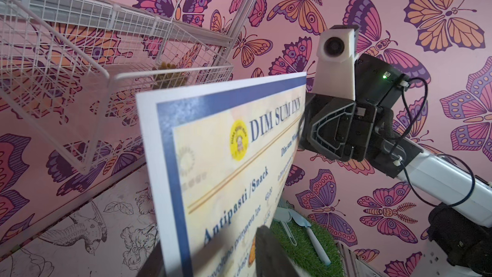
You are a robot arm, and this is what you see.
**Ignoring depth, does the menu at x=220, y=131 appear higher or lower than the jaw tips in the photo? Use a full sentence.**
The menu at x=220, y=131 is higher in the photo.

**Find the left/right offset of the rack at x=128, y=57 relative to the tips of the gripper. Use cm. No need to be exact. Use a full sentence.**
The arm's lateral step to align the jaws with the rack at x=128, y=57 is 18 centimeters to the left.

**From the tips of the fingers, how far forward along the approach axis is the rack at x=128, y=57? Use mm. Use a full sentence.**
Ignoring sideways offset, the rack at x=128, y=57 is ahead of the fingertips along the tool axis by 353 millimeters.

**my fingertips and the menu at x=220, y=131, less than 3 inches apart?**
Yes

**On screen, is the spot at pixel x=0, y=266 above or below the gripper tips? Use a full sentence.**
In the photo, the spot at pixel x=0, y=266 is below the gripper tips.

